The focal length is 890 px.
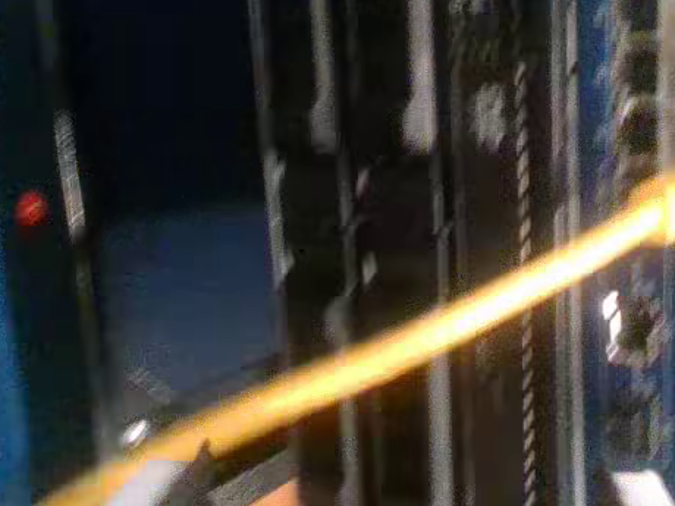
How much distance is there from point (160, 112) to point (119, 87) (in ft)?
0.052

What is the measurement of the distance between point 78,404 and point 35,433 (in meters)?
0.017

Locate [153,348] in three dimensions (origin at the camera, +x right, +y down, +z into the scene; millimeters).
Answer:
(-65, 34, 320)

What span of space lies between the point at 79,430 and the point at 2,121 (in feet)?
0.335

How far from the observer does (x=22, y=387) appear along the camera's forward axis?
0.919ft

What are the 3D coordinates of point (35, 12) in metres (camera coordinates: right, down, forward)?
(-0.088, -0.070, 0.271)

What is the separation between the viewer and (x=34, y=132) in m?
0.274

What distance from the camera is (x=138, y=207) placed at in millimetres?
305

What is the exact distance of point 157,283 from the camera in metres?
0.316

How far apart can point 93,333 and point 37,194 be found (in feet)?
0.165

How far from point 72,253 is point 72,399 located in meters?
0.048

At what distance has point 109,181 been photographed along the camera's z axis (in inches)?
11.64

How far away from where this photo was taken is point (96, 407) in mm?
303

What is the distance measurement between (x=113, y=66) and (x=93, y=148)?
27 mm

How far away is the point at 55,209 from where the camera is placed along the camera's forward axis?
0.925ft

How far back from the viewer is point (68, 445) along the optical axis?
0.968 feet

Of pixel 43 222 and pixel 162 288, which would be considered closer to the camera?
pixel 43 222

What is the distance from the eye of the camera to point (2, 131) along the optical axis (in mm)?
266

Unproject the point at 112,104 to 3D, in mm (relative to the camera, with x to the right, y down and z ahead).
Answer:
(-71, -47, 292)
